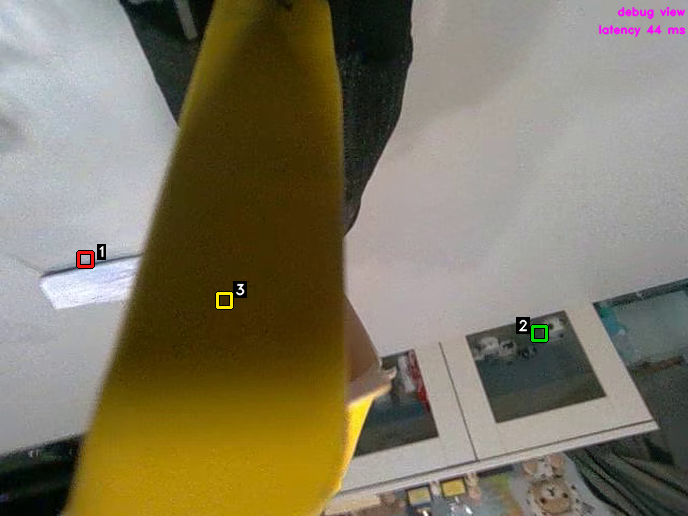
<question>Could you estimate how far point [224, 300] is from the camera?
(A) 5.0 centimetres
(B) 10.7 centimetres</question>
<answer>(A)</answer>
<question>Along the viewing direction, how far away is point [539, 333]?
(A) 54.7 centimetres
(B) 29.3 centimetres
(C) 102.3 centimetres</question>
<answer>(C)</answer>
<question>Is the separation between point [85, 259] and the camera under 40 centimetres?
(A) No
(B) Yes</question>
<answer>(B)</answer>
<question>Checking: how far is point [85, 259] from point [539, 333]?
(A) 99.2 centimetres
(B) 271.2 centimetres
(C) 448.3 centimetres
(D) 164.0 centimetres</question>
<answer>(A)</answer>
